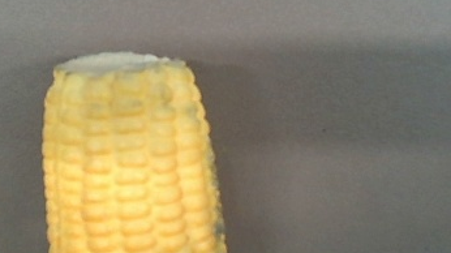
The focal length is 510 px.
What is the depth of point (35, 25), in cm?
14.0
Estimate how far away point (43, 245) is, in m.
0.16
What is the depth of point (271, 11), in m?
0.14
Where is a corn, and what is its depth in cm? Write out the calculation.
Position in the image: (136, 230)
Opposite edges: (50, 250), (223, 236)
Span in the image = sqrt((223 - 50)^2 + (250 - 236)^2) = 174 px
True span: about 4.3 cm
Distance = focal length * true span / span in the image = 510 * 4.3 / 174 = 12.6 cm
